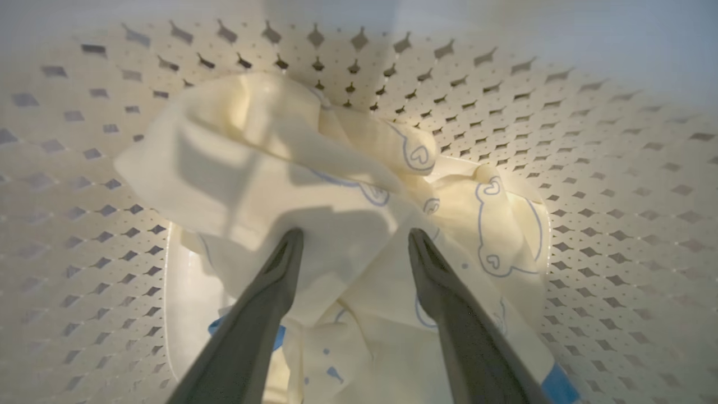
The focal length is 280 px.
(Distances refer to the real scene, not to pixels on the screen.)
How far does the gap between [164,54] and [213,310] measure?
0.151 meters

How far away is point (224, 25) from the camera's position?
8.6 centimetres

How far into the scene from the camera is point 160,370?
168 mm

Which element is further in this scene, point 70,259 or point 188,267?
point 188,267

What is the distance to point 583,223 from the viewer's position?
0.131m

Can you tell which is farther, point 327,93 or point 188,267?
point 188,267

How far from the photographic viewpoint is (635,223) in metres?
0.108

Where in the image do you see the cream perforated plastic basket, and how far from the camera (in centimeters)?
(617, 196), 11.1 centimeters

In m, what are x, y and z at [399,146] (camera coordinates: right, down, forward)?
(0.020, -0.024, 0.133)

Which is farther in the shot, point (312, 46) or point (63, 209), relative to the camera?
point (63, 209)

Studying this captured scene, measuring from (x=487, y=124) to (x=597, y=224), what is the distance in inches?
2.80

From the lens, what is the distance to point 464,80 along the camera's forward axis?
0.314 ft

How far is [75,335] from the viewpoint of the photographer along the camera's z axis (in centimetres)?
13.4

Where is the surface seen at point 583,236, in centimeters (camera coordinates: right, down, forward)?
(11.2, 2.0, 13.2)

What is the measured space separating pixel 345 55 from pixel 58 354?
192 millimetres

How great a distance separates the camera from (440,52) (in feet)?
0.279

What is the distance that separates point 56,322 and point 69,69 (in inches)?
4.74

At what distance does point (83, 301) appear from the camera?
5.45 inches
